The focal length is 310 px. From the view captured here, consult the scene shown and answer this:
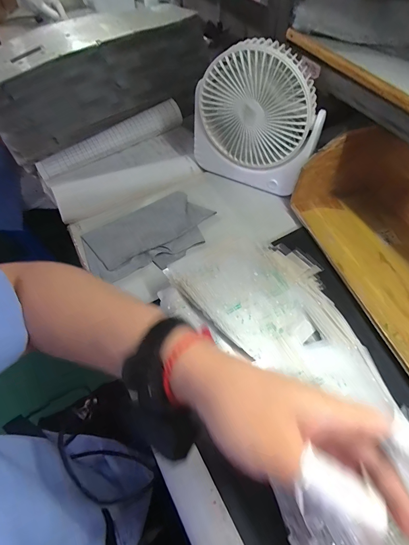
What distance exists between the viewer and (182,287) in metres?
0.366

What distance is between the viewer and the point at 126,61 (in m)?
0.547

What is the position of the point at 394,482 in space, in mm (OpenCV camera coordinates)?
(118, 131, 193)

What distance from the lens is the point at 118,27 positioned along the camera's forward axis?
552 mm

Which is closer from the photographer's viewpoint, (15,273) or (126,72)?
(15,273)

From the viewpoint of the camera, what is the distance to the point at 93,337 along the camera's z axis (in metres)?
0.289

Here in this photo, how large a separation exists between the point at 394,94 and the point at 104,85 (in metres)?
0.458

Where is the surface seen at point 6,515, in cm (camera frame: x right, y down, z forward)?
(-15.5, 19.1, 24.5)

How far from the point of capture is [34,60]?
46.5 cm

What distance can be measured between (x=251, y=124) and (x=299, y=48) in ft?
0.361

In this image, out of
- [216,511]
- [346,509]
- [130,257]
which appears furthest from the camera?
[130,257]

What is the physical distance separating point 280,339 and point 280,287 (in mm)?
65

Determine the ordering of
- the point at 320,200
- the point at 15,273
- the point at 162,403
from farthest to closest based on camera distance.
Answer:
the point at 320,200 > the point at 15,273 > the point at 162,403

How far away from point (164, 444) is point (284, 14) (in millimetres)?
536

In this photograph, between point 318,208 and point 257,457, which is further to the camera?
point 318,208

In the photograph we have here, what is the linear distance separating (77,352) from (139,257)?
0.187m

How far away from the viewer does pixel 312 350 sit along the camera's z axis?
1.087 feet

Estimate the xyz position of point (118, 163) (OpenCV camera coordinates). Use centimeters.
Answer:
(-16.8, -21.3, 60.5)

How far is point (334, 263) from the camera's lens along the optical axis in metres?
0.436

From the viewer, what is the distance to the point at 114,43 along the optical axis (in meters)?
0.524

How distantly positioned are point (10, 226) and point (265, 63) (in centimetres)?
101.2

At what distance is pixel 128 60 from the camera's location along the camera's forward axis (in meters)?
0.549
